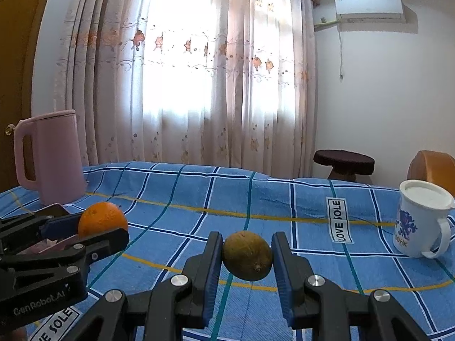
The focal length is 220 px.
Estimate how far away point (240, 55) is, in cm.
143.7
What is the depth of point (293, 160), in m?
2.218
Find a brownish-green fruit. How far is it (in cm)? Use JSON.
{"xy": [247, 255], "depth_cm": 10.6}
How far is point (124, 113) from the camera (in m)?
1.005
